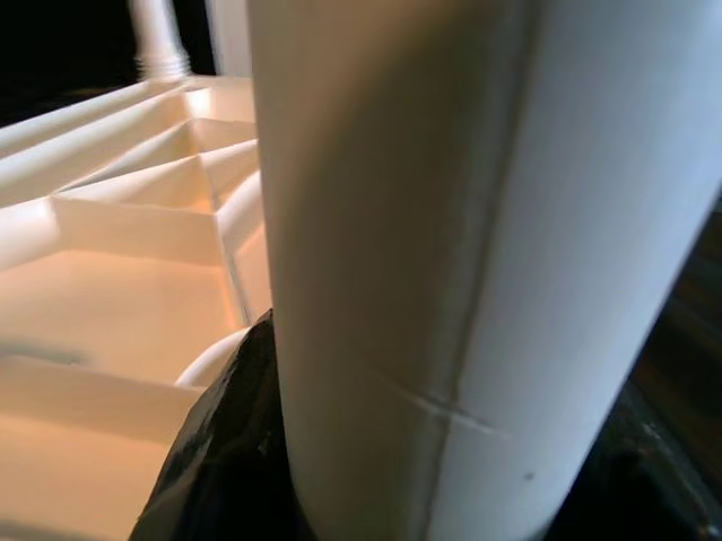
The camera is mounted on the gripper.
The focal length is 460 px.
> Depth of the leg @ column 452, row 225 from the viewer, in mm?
about 45 millimeters
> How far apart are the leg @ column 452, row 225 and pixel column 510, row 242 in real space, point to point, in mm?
about 6 millimeters
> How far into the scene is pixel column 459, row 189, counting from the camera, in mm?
about 43 millimeters
